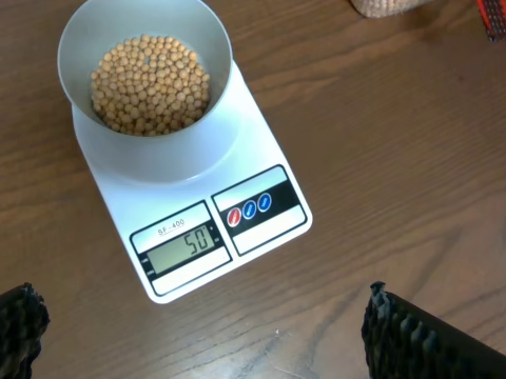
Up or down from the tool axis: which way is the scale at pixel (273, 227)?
Down
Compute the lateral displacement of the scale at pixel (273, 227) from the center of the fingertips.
Right: 0.057 m
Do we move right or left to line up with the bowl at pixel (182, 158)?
Left
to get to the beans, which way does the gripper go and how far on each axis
Left: 0.045 m; up: 0.027 m; forward: 0.208 m
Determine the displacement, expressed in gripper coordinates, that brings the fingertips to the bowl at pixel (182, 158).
Left: 0.019 m; down: 0.024 m; forward: 0.182 m
